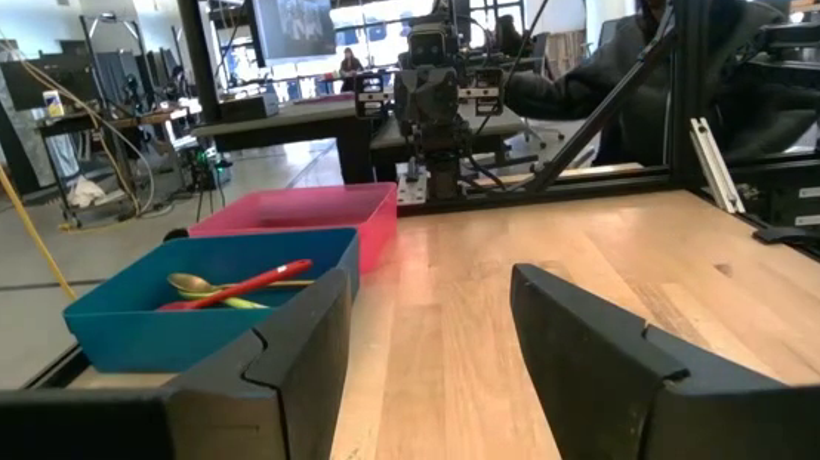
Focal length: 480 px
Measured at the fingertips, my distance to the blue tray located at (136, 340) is 0.406 m.
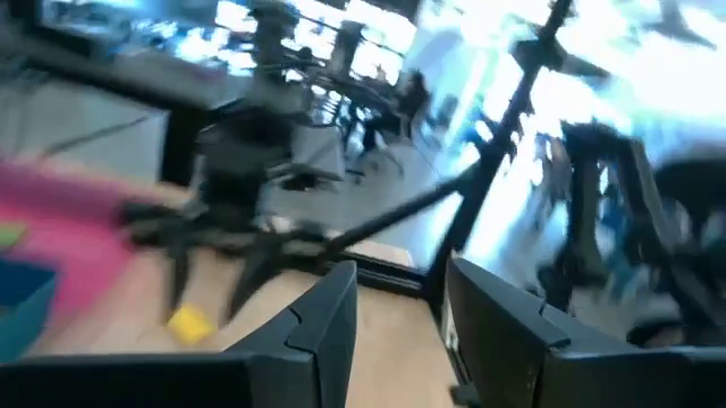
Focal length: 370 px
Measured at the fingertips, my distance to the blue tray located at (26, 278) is 0.412 m.
